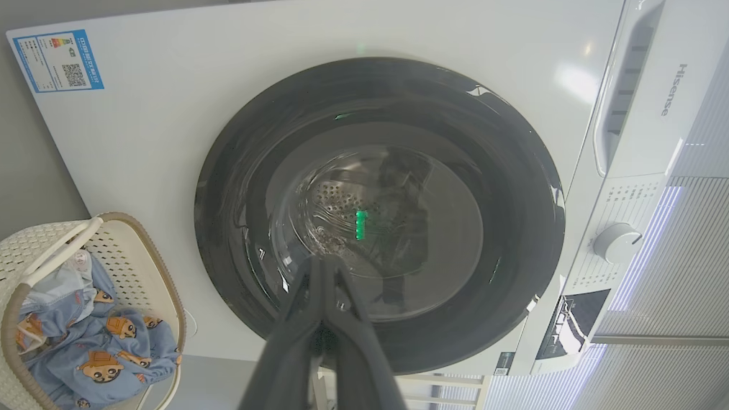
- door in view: yes
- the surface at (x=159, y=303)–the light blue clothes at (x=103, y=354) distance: 116 mm
